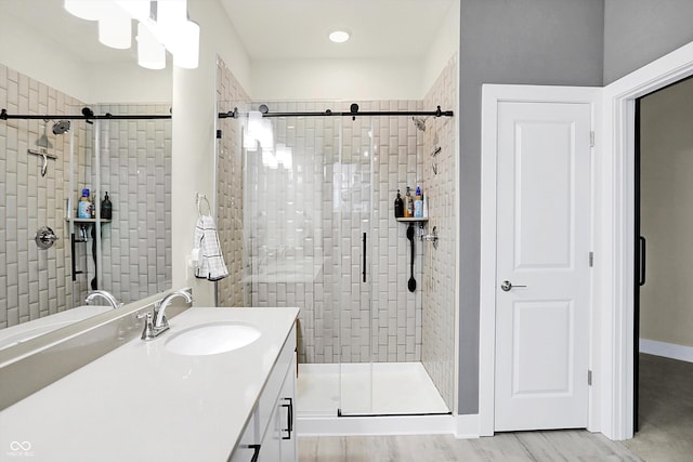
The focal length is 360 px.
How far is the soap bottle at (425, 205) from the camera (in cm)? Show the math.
Opposite edges: (425, 193), (425, 218)
Actual span ≈ 20.7 cm
Apparent span = 218 − 193 = 25 px
Depth = focal length × actual span ÷ apparent span = 360 × 20.7 ÷ 25 = 298.1 cm
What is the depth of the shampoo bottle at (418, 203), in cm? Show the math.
Opposite edges: (418, 184), (418, 217)
Actual span ≈ 27.7 cm
Apparent span = 217 − 184 = 33 px
Depth = focal length × actual span ÷ apparent span = 360 × 27.7 ÷ 33 = 302.2 cm
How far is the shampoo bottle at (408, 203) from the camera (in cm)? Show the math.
Opposite edges: (408, 186), (409, 217)
Actual span ≈ 26.7 cm
Apparent span = √((409 − 408)² + (217 − 186)²) = 31 px
Depth = focal length × actual span ÷ apparent span = 360 × 26.7 ÷ 31 = 310.1 cm
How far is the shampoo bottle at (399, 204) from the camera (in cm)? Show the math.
Opposite edges: (397, 190), (399, 218)
Actual span ≈ 24.0 cm
Apparent span = √((399 − 397)² + (218 − 190)²) = 28 px
Depth = focal length × actual span ÷ apparent span = 360 × 24.0 ÷ 28 = 308.6 cm
